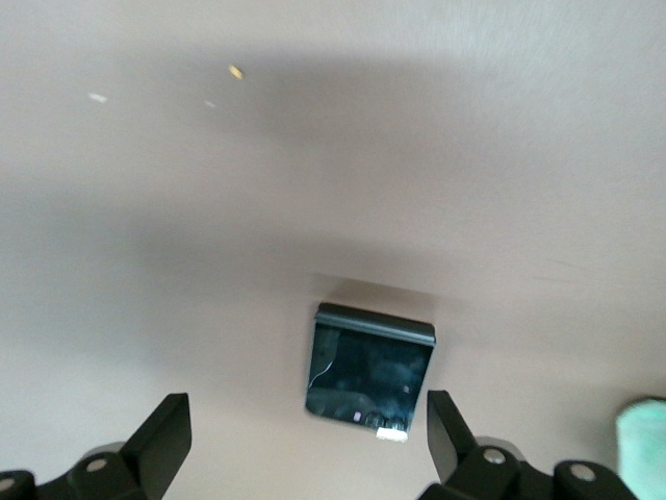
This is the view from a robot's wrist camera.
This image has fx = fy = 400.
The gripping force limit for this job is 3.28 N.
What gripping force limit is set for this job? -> The gripping force limit is 3.28 N.
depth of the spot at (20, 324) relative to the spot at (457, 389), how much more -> Roughly 4.6 cm.
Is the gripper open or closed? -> Open
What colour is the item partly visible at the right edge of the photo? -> Pale turquoise
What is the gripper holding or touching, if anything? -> The gripper doesn't appear to be holding anything.
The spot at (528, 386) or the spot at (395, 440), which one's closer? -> The spot at (528, 386).
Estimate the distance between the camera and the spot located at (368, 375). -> Roughly 25.2 cm.
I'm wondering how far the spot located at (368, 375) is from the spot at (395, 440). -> Roughly 7.4 cm.
